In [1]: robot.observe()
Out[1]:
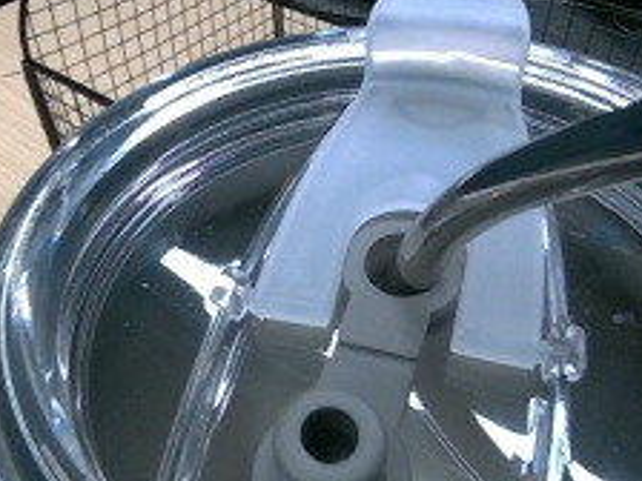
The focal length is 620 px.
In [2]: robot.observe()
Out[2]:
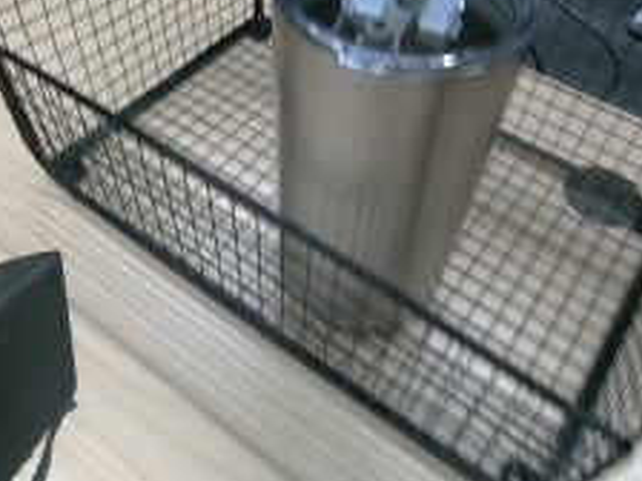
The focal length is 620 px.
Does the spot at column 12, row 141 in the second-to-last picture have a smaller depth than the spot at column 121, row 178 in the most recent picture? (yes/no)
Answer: no
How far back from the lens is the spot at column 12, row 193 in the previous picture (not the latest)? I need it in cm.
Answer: 39.3 cm
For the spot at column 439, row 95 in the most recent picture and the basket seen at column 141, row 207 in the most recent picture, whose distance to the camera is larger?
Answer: the basket seen at column 141, row 207 in the most recent picture
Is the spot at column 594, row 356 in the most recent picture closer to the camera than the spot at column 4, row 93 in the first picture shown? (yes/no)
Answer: yes
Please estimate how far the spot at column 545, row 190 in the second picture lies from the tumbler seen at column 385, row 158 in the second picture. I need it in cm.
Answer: 19.8 cm
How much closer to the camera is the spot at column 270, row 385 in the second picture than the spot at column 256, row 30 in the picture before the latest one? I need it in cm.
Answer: 23.3 cm
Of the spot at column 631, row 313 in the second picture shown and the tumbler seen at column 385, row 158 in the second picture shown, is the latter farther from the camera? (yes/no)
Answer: no
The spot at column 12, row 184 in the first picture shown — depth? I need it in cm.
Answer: 39.9 cm
